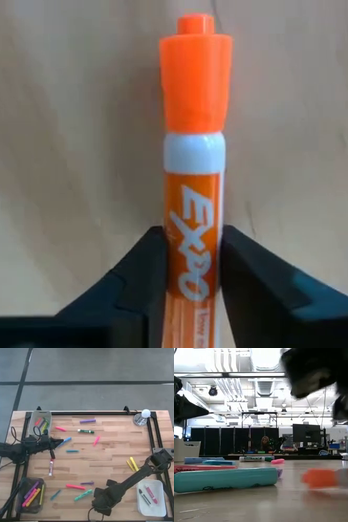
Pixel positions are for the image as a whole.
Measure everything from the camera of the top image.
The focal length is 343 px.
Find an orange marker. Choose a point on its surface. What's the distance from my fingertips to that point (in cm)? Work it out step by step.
Where the fingertips would meet: at (198, 244), depth ≈ 10.9 cm
Orange marker: at (195, 167), depth ≈ 8.8 cm
Ahead = object depth − fingertip depth = 8.8 − 10.9 = -2.1 cm
Right of the fingertips ≈ -0.3 cm
Down from the fingertips ≈ -2.3 cm
Distance = √(ahead² + right² + down²) = √((-2.1)² + (-0.3)² + (-2.3)²) = 3.1 cm
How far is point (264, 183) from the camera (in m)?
0.12
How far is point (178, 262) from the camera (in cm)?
9.4
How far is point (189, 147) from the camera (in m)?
0.09
